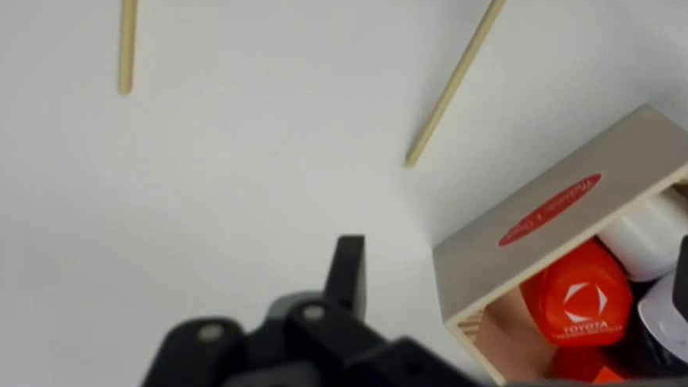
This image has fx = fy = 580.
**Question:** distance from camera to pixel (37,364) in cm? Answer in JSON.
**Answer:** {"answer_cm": 36.0}

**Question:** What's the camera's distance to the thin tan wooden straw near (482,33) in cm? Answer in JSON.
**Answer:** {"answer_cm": 26.1}

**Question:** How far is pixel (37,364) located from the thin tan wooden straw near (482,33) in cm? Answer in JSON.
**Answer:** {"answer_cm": 31.3}

